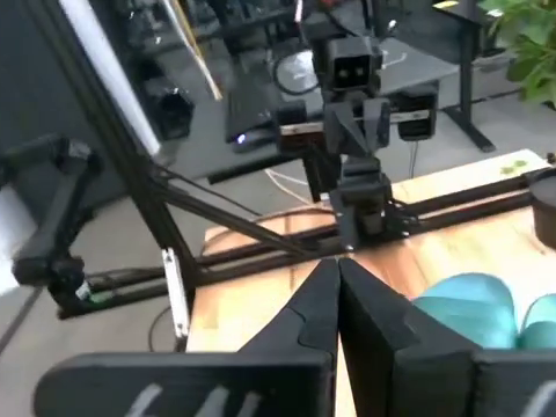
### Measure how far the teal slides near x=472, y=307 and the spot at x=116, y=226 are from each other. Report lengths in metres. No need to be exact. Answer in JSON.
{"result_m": 3.2}

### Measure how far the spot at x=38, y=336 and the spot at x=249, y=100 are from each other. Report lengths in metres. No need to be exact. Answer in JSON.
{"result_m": 1.9}

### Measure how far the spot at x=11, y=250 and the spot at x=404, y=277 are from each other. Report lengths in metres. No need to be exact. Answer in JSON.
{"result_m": 3.4}

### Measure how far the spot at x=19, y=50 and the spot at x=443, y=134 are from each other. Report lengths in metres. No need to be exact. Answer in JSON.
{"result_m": 3.1}

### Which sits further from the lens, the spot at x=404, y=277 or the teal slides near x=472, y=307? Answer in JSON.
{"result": "spot at x=404, y=277"}

